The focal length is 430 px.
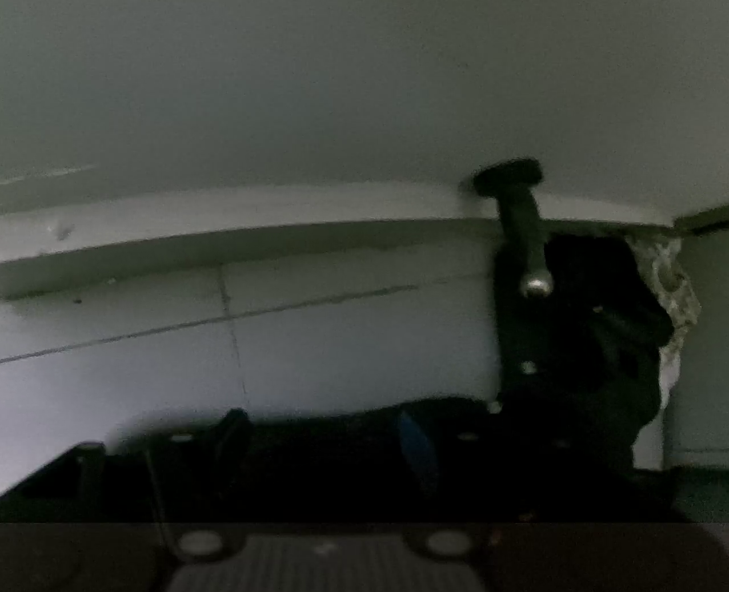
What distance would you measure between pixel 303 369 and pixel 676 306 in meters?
0.520

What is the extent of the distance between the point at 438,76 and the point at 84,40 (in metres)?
0.099

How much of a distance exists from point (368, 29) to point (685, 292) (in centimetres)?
64.2

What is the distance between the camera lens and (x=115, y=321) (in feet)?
0.635

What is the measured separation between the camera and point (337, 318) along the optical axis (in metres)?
0.293

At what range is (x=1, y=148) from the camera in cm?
8.0

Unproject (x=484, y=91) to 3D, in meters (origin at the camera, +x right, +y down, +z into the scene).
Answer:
(0.043, -0.071, 0.132)

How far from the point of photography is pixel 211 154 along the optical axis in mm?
133

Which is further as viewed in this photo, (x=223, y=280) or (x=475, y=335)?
(x=475, y=335)

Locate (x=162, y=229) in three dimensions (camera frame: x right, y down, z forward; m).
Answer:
(-0.078, -0.027, 0.151)

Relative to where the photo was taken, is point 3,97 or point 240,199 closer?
point 3,97

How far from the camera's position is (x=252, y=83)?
101 millimetres

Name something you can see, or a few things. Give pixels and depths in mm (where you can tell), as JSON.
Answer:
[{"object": "patterned cloth", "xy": [677, 287], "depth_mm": 499}, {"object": "baseboard", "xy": [215, 241]}, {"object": "dark mass", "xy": [575, 327], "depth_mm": 391}, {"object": "black doorstop", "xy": [517, 218], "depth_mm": 222}]

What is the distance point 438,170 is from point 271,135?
10.3 cm

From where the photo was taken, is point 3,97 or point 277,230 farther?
point 277,230

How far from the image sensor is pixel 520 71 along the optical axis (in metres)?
0.120

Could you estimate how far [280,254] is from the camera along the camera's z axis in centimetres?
26.3

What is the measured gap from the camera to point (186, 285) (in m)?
0.226
